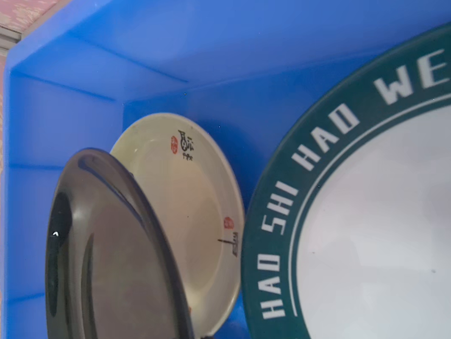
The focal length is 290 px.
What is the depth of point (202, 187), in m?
0.188
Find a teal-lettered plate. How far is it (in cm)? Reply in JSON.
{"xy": [417, 258], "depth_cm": 11.2}
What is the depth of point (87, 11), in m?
0.118
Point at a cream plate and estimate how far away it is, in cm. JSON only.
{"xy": [174, 159], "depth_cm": 20.5}
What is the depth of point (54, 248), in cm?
18.0
